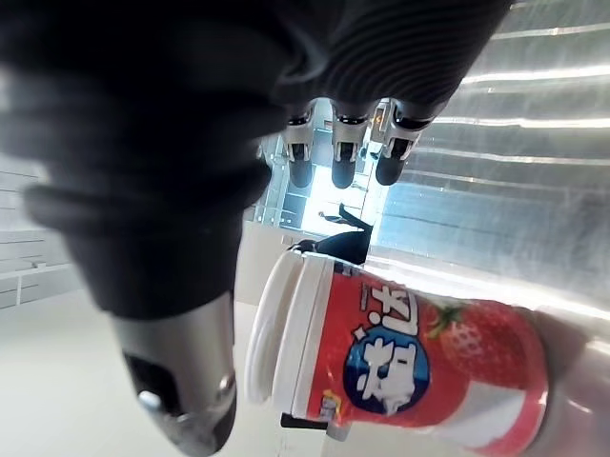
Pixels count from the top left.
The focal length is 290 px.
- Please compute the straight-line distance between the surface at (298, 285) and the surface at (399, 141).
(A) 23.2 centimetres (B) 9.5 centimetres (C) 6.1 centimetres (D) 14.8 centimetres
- (B) 9.5 centimetres
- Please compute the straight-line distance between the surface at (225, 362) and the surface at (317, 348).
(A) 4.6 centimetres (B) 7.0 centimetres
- (A) 4.6 centimetres
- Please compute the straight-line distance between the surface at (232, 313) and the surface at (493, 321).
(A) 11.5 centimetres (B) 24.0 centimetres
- (A) 11.5 centimetres
